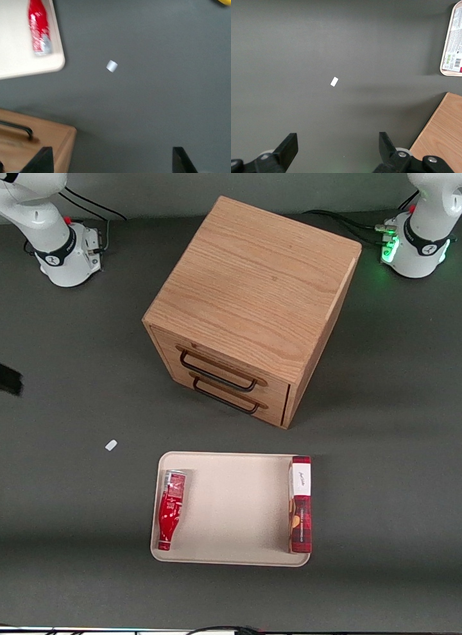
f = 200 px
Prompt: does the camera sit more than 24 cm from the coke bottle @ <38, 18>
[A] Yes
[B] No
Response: [A] Yes

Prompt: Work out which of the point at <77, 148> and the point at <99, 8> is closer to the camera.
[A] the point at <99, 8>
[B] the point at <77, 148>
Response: [A] the point at <99, 8>

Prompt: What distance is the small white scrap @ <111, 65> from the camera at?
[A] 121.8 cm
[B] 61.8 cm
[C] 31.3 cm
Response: [B] 61.8 cm

